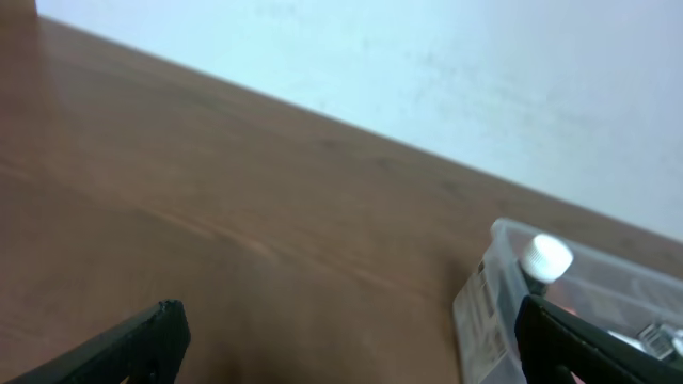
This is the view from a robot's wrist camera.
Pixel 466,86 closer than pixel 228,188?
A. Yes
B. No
B
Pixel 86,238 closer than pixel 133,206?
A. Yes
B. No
A
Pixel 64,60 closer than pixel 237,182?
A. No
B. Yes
A
